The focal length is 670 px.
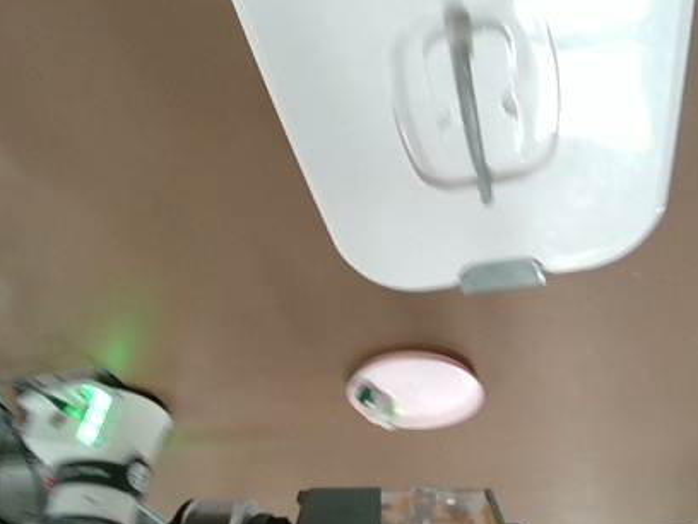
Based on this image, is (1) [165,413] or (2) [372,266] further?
(1) [165,413]

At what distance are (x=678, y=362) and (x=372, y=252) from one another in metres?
0.565

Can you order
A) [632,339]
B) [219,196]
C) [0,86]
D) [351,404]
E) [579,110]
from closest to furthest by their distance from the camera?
[579,110], [0,86], [219,196], [632,339], [351,404]

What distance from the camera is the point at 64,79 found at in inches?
23.31

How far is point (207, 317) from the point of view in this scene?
0.835 metres

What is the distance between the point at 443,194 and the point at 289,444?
0.742 meters

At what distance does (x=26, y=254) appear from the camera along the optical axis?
0.763m

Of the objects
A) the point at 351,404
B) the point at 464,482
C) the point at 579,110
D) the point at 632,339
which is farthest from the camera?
the point at 464,482

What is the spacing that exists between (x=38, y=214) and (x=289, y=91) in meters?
0.425

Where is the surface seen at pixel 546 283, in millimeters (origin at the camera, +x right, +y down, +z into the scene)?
(228, 25, 755)

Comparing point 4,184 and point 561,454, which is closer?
point 4,184

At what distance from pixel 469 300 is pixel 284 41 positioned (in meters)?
0.469

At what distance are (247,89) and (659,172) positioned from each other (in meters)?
0.341

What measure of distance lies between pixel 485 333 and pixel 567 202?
0.400 m

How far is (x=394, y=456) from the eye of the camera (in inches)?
43.56

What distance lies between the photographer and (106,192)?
686mm

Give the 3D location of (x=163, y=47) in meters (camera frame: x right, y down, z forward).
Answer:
(-0.150, -0.173, 0.563)

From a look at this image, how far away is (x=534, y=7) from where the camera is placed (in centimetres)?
35.3

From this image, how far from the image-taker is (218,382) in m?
0.952

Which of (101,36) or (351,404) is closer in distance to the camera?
(101,36)

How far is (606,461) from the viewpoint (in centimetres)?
108.4

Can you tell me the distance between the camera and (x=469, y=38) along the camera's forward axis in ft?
1.209

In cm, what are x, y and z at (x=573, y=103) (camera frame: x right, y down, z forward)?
(13.3, -9.3, 39.4)
